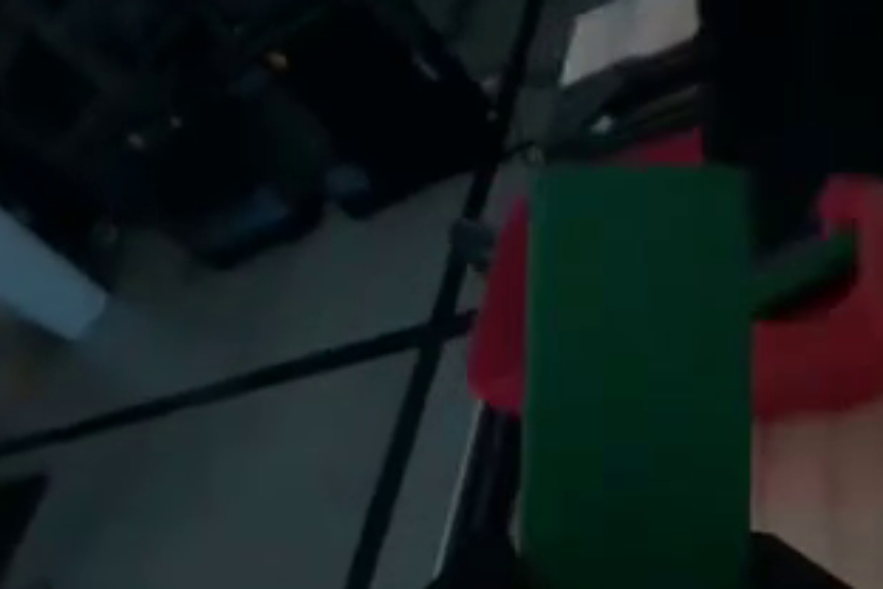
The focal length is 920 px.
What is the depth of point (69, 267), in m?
3.169
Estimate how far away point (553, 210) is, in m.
0.098
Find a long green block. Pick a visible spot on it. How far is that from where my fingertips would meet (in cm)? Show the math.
Where the fingertips would meet: at (648, 578), depth ≈ 11.0 cm
Long green block: at (635, 511), depth ≈ 9.6 cm
Forward = object depth - fingertip depth = 9.6 - 11.0 = -1.4 cm
Right of the fingertips ≈ -0.3 cm
Down from the fingertips ≈ -0.9 cm
Straight-line distance = √(forward² + right² + down²) = √((-1.4)² + (-0.3)² + (-0.9)²) = 1.7 cm
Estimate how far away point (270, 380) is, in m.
2.406
